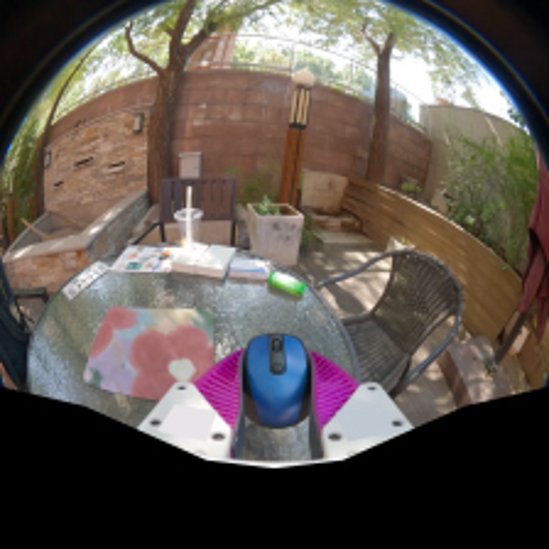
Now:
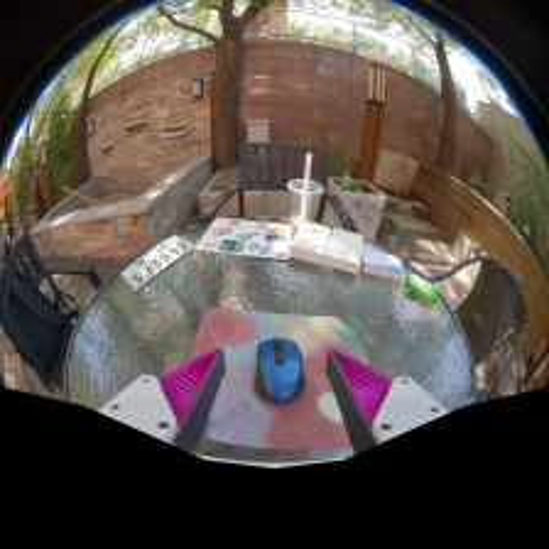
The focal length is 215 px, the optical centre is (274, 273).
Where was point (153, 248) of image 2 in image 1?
[83, 271]
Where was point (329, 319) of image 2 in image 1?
[188, 311]
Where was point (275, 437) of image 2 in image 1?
[137, 388]
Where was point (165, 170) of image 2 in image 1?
[106, 206]
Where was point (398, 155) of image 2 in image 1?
[325, 174]
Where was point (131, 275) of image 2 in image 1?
[68, 290]
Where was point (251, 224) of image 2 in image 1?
[151, 249]
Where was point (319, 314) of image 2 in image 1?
[182, 308]
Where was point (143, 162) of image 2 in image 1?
[88, 198]
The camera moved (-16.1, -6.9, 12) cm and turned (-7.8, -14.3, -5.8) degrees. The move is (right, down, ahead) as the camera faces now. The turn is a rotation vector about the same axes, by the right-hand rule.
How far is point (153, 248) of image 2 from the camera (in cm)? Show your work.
In image 1: (83, 271)
Lens distortion: too large to triangulate
Depth ≈ 45.0 cm
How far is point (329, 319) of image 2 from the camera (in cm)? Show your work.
In image 1: (188, 311)
Lens distortion: too large to triangulate
Depth ≈ 33.2 cm
